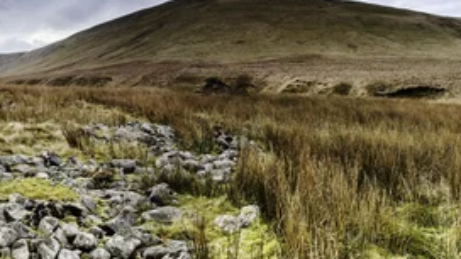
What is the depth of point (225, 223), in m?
3.721
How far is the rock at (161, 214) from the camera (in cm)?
392.0
